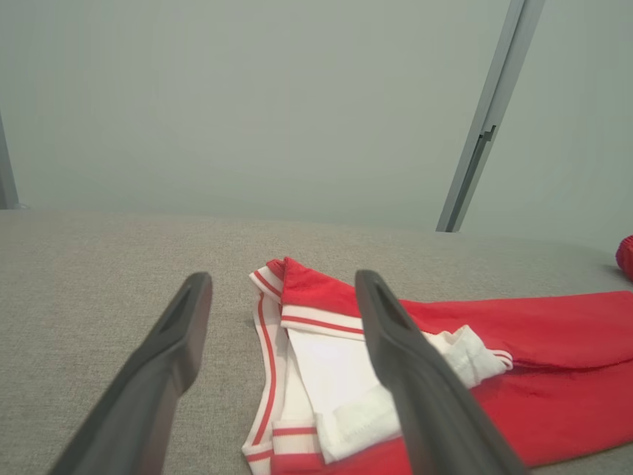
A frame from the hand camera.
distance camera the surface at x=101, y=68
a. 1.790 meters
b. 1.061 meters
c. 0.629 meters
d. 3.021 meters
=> c
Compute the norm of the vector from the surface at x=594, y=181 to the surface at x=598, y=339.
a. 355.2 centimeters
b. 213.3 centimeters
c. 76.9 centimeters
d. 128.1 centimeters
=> c
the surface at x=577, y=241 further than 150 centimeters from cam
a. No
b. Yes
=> a
